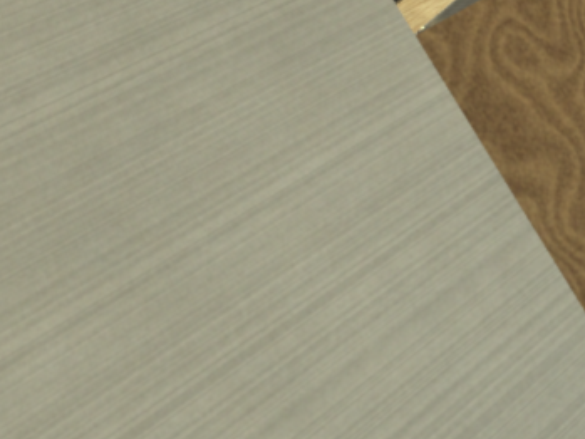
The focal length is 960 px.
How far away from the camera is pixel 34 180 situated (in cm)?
23.6

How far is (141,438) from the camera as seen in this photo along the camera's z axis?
23.0 centimetres

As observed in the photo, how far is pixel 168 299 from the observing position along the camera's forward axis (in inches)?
9.49

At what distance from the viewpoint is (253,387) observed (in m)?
0.243

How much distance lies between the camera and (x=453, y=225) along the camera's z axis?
27.9cm

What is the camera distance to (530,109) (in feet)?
1.031

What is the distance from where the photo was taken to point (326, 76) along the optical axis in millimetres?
275

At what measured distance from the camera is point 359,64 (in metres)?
0.280
